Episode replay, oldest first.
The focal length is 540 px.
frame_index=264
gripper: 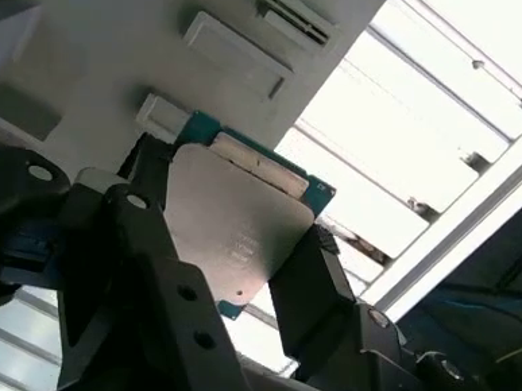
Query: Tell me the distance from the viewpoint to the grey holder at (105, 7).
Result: 0.260 metres
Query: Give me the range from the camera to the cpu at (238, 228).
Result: 0.148 metres
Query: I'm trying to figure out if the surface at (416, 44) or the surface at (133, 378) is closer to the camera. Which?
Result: the surface at (133, 378)
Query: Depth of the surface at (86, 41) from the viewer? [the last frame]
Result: 0.266 metres
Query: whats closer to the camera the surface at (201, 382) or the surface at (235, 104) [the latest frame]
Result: the surface at (201, 382)
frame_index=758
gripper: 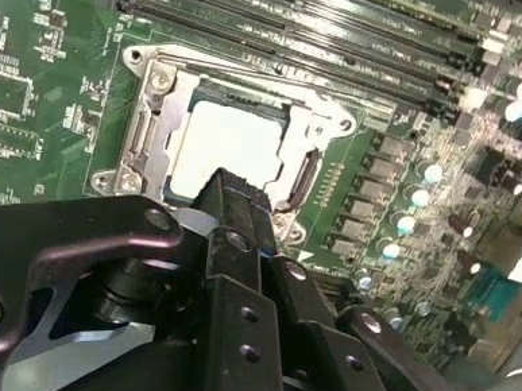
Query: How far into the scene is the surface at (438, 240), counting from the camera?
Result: 0.278 metres
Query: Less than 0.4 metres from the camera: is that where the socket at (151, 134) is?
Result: yep
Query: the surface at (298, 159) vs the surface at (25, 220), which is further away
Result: the surface at (298, 159)
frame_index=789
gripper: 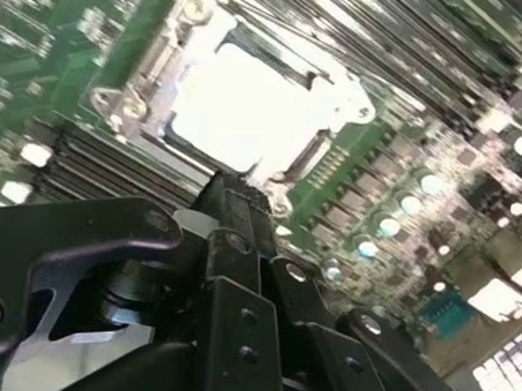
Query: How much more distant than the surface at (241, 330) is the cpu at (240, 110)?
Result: 0.136 metres
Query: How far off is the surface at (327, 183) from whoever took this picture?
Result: 0.255 metres
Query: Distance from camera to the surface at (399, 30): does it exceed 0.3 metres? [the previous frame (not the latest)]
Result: nope
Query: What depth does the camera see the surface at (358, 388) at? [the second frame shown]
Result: 0.088 metres
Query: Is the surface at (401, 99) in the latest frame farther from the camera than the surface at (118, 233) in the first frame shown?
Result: yep
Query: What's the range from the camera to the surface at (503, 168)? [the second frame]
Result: 0.256 metres
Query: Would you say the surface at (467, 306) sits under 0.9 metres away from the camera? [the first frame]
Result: nope
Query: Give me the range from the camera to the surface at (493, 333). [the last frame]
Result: 0.271 metres
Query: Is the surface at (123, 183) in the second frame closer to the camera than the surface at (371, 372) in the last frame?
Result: nope
